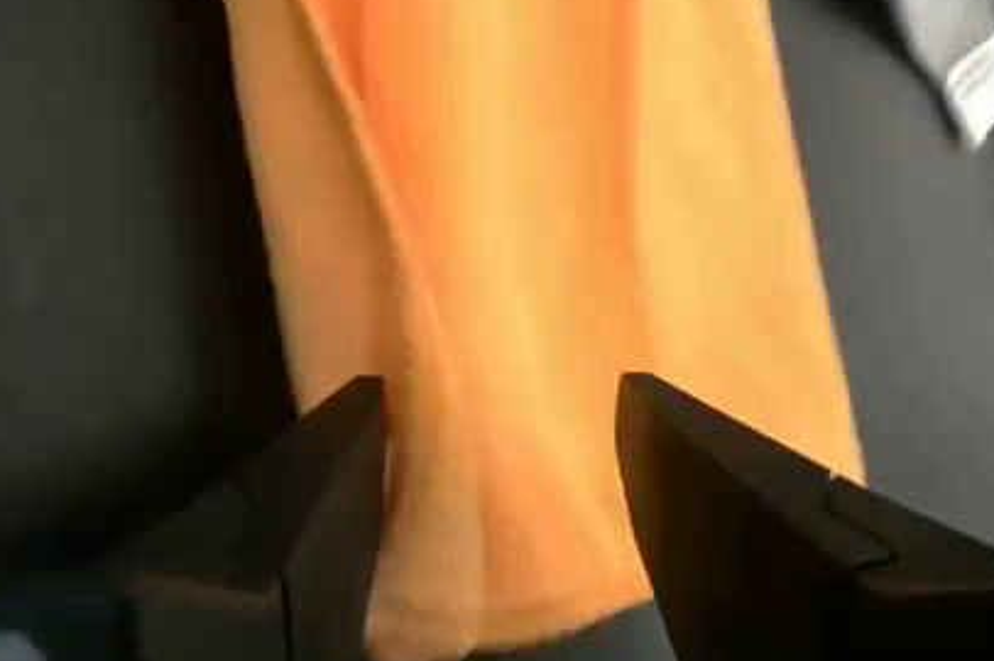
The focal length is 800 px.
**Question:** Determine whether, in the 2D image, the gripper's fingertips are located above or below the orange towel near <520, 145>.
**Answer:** below

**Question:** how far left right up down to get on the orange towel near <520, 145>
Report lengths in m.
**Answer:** 0.006 meters to the right, 0.028 meters up

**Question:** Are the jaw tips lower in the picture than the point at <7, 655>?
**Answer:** no

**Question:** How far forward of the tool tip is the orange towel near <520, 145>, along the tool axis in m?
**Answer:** 0.040 meters

